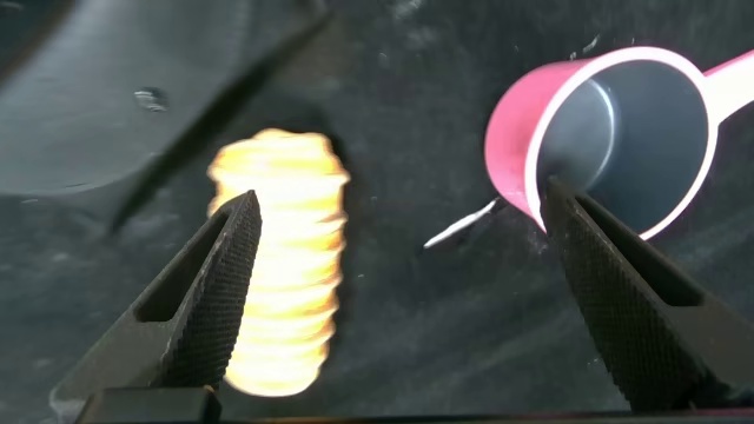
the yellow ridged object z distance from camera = 18.4 centimetres.
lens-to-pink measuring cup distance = 19.4 centimetres.
